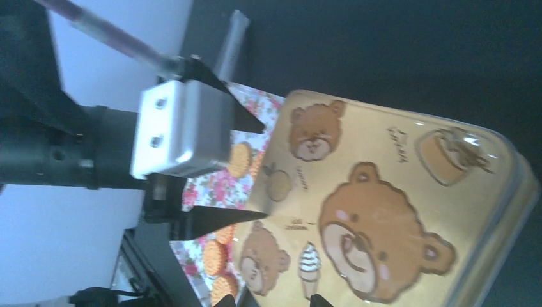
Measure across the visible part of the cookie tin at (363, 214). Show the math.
Physical size ≈ 19.2 cm
Edges: (251, 192), (511, 244)
Size in pixels = sqrt((511 - 251)^2 + (244 - 192)^2) = 265 px
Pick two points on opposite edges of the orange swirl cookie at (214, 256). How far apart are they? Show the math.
Physical size ≈ 4.4 cm
Edges: (214, 240), (214, 275)
Size in pixels = 275 - 240 = 35 px
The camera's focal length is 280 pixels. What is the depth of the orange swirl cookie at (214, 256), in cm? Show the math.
Depth = focal length * physical size / size in pixels = 280 * 4.4 / 35 = 35.2 cm
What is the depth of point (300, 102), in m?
0.246
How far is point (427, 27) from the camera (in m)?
0.230
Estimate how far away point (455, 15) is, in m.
0.215
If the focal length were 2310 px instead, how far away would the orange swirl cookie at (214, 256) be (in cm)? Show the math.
Depth = focal length * physical size / size in pixels = 2310 * 4.4 / 35 = 290.4 cm
